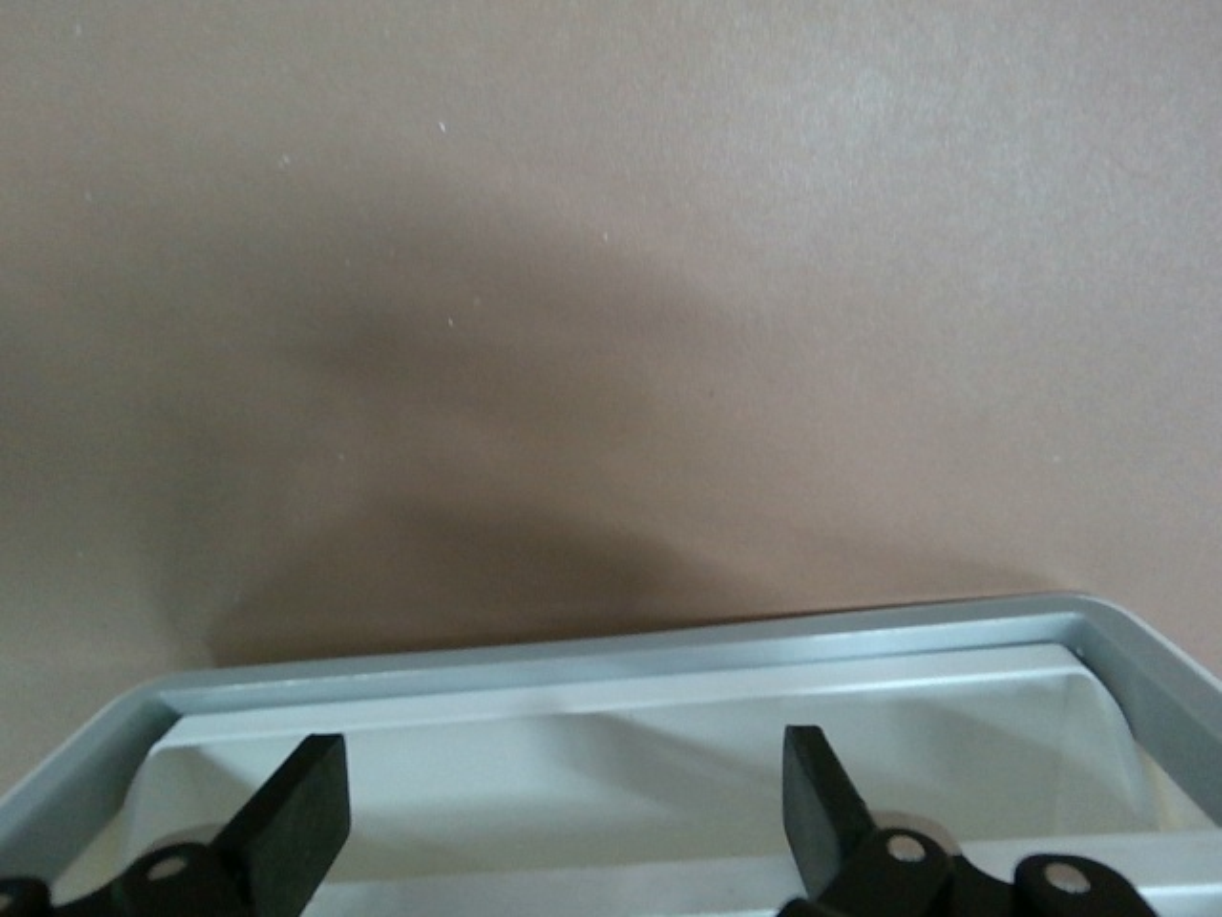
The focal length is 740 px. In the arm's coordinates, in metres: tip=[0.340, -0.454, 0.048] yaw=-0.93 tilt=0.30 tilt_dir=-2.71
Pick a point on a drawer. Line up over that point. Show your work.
Drawer: pixel (631, 660)
Spot straight below the gripper: (570, 746)
Offset right in the picture ≈ 0.012 m
Offset up in the picture ≈ -0.001 m
Picture right, in the arm's axes = (cos(yaw), sin(yaw)) = (cos(-0.93), sin(-0.93)) = (0.598, -0.802)
Picture up, in the arm's axes = (-sin(yaw), cos(yaw)) = (0.802, 0.598)
Move = offset right · picture right + offset up · picture up = 0.012 · (0.598, -0.802) + (-0.001) · (0.802, 0.598) = (0.006, -0.010) m
Target = tip + move = (0.340, -0.454) + (0.006, -0.010) = (0.346, -0.464) m
Distance to move = √(0.006² + (-0.010)²) = 0.012 m
Already lined up (within 0.02 m)? 0.012 < 0.02, so yes
